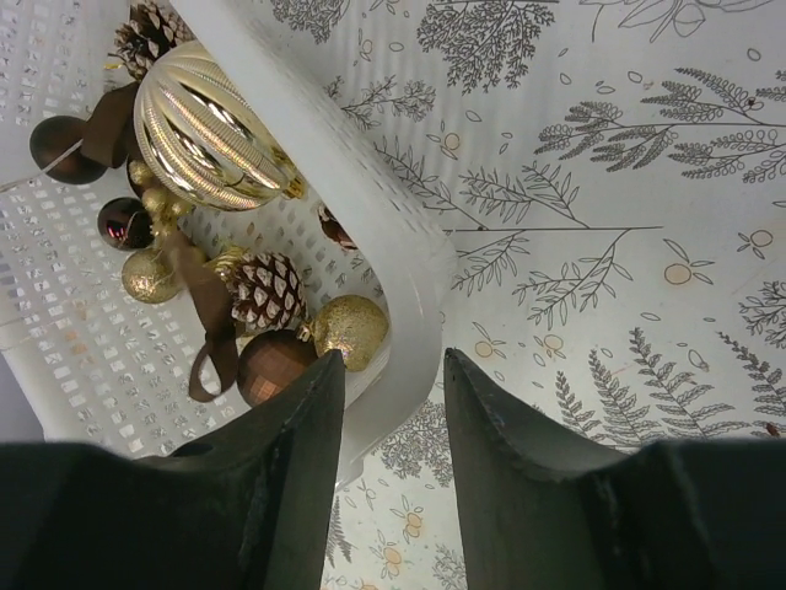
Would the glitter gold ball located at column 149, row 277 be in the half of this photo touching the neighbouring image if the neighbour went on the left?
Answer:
yes
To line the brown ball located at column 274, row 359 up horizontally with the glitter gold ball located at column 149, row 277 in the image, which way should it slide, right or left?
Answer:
left
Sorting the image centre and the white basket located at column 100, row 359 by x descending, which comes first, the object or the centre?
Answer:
the centre
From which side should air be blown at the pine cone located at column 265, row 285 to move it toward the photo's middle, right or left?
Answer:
left
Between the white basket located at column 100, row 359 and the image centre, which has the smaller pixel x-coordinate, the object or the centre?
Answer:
the object
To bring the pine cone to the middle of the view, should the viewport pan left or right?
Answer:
left
